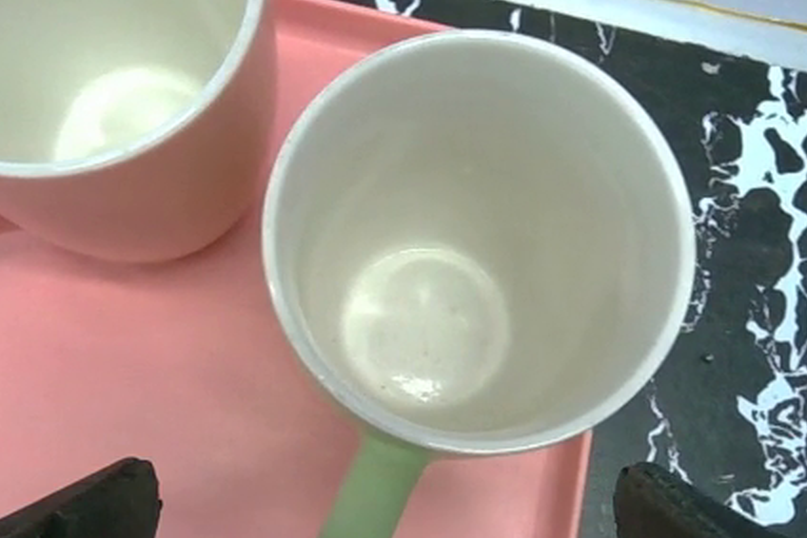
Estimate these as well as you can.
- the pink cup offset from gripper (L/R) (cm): 8.5 left
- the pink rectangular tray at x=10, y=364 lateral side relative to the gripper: left
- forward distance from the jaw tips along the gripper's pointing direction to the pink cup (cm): 11.5
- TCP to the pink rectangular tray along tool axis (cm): 7.5
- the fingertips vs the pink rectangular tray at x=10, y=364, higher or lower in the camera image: lower
